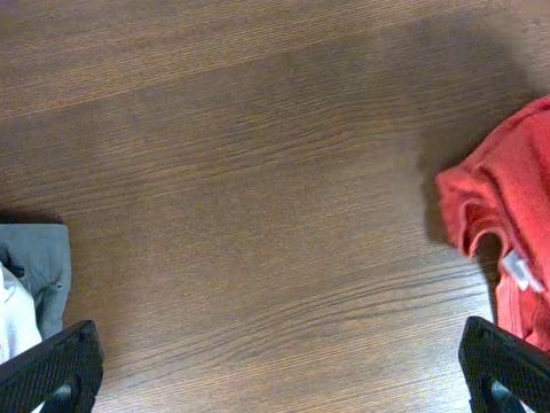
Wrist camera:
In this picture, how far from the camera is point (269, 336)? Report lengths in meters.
around 0.353 meters
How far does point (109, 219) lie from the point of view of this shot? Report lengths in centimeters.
around 35.6 centimeters
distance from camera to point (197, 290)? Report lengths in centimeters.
around 35.4 centimeters
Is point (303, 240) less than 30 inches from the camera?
yes
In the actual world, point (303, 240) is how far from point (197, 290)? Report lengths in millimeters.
around 111 millimeters
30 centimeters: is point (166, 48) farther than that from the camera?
yes
